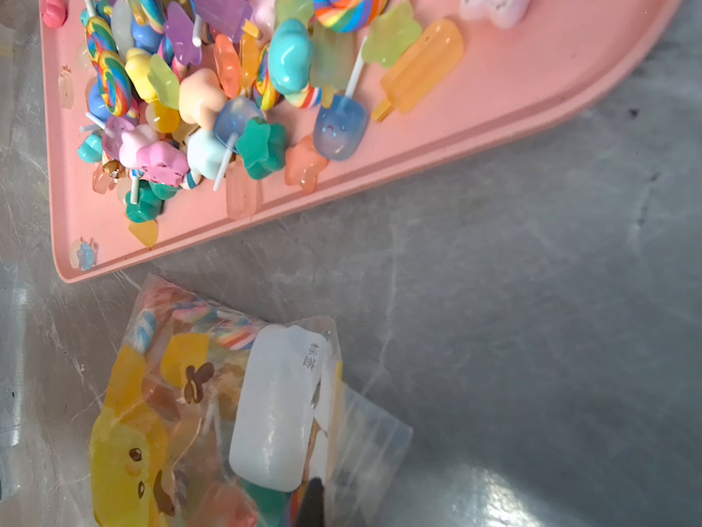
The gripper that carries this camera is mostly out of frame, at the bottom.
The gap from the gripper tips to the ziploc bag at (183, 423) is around 8.8 centimetres.
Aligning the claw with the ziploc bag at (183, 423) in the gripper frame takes 6.4 centimetres to the left and 2.9 centimetres down.
